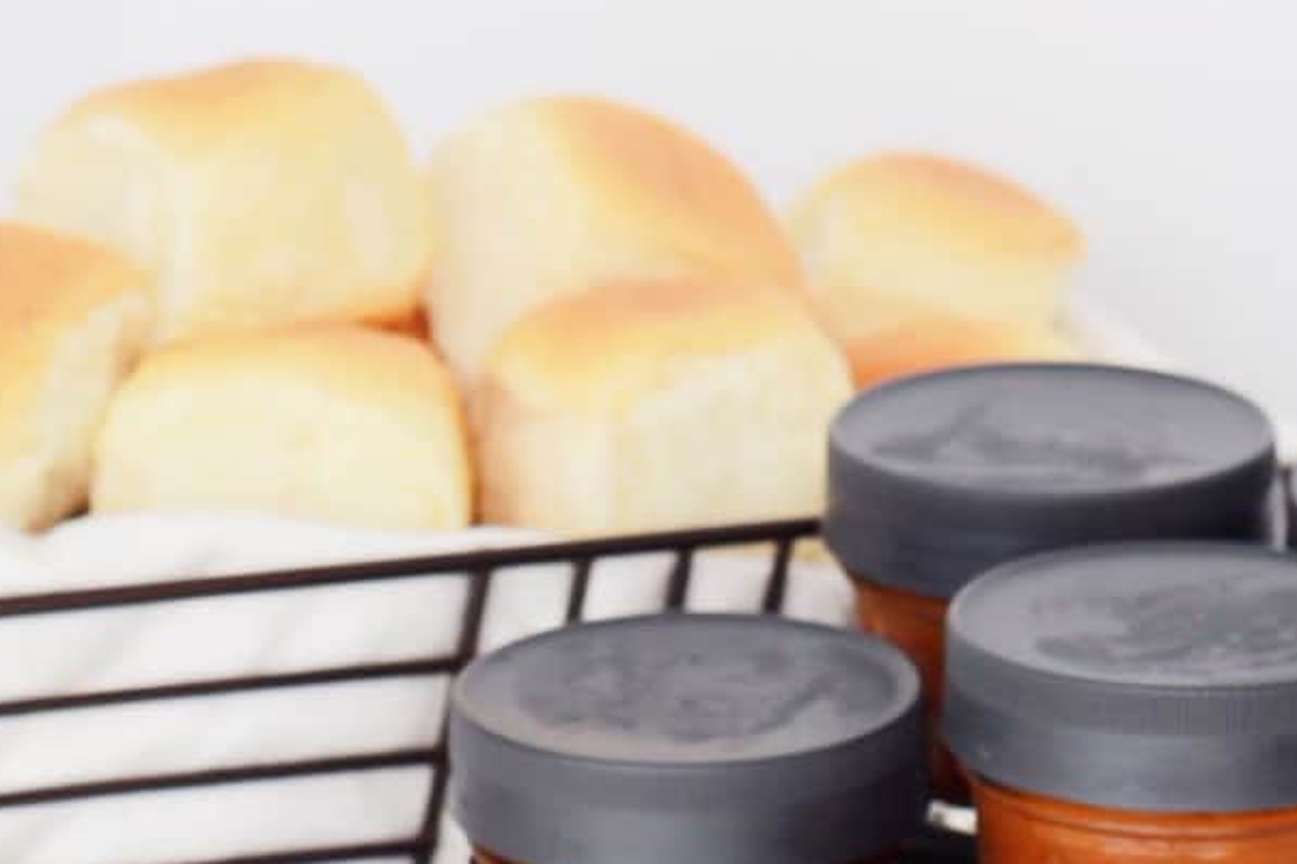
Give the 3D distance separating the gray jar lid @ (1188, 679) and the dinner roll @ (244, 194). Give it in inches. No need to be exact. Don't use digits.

ten inches

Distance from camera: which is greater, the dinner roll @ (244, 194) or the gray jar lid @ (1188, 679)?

the dinner roll

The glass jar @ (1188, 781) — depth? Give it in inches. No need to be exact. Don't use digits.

twenty-eight inches

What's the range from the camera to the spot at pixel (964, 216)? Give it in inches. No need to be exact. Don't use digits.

thirty-seven inches

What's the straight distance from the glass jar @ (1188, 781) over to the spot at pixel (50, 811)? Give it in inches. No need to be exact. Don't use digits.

nine inches

